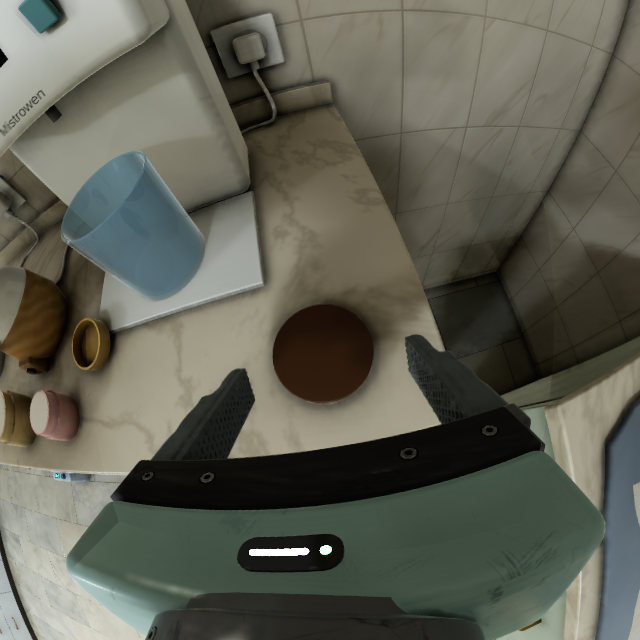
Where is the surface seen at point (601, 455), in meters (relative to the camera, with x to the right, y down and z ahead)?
(0.262, 0.126, 0.168)

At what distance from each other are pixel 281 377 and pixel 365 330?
2.94 inches

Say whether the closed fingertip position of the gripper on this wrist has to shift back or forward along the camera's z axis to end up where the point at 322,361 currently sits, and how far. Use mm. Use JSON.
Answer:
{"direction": "forward", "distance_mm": 43}

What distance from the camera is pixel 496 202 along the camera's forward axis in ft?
2.307

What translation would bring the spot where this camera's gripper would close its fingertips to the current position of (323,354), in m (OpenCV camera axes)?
(-0.002, -0.005, 0.045)

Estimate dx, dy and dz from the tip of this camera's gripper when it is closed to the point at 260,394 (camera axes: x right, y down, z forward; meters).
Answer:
(-0.055, 0.031, 0.059)

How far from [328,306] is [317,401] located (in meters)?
0.076

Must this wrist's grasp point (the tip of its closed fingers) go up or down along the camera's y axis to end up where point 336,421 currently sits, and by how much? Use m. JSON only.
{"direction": "down", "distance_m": 0.048}

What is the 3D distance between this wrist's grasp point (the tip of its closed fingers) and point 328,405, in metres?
0.060

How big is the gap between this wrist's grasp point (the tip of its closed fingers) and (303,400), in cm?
6.5

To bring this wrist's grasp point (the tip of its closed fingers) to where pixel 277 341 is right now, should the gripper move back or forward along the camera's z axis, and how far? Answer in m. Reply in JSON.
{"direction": "forward", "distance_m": 0.055}

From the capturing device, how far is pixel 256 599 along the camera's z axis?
0.028m

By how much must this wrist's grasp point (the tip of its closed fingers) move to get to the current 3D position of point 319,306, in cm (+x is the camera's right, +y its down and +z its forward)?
(-0.5, -4.3, 6.0)

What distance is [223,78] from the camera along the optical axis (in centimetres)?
31.7

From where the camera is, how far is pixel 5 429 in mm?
212

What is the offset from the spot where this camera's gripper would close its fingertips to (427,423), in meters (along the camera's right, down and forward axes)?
(0.080, 0.049, 0.031)

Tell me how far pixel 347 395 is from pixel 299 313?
0.077 metres

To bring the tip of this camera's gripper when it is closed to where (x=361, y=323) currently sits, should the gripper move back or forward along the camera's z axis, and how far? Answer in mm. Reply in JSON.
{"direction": "forward", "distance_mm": 49}

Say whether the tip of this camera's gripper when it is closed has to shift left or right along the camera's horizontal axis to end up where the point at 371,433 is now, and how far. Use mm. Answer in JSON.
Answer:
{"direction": "right", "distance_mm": 36}

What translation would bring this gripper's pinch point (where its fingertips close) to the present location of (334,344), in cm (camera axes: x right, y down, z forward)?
(0.7, -1.3, 4.7)
